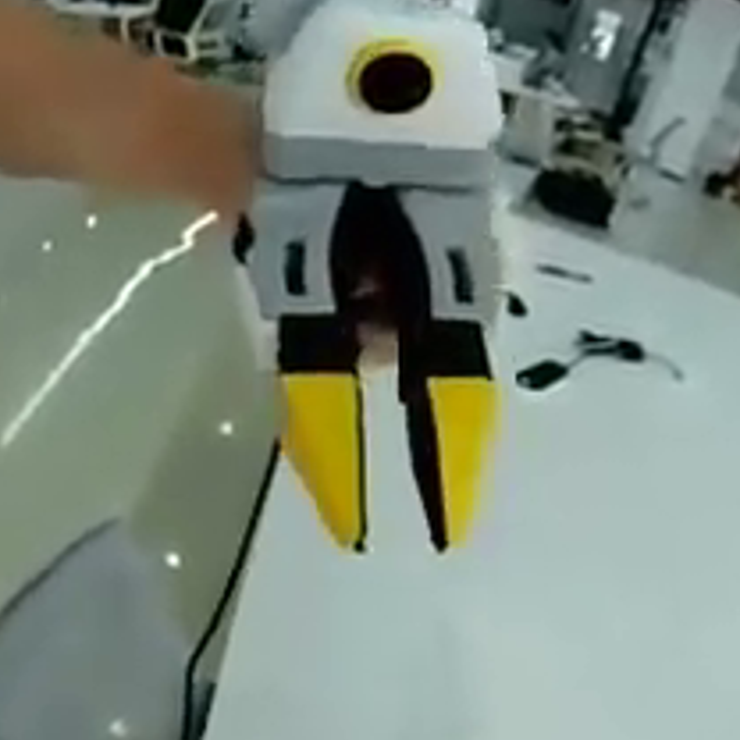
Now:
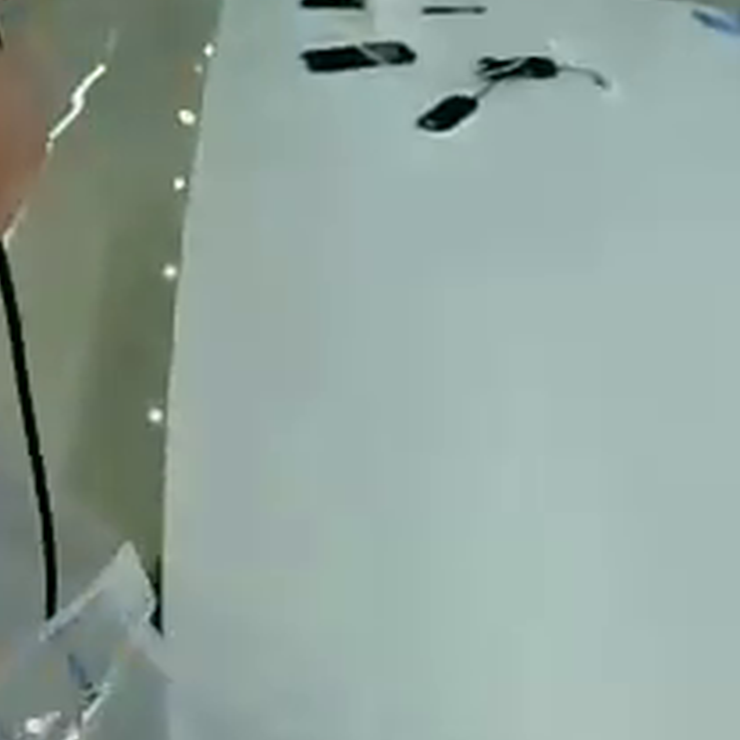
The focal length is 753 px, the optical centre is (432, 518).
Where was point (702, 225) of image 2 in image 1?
[735, 529]
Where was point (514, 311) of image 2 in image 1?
[558, 568]
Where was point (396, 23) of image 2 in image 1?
[514, 274]
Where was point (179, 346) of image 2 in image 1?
[270, 512]
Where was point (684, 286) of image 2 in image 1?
[707, 580]
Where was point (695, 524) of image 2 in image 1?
out of view
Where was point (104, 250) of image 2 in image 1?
[182, 389]
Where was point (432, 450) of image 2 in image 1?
[464, 666]
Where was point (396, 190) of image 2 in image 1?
hidden
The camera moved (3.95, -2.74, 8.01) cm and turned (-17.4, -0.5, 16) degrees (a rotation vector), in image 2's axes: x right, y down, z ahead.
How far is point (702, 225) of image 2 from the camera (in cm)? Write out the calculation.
Same point in image 1: (735, 529)
Lens distortion: too large to triangulate
Estimated depth: about 78.5 cm
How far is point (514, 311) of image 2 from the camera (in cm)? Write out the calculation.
Same point in image 1: (558, 568)
Lens distortion: too large to triangulate
Estimated depth: about 65.5 cm
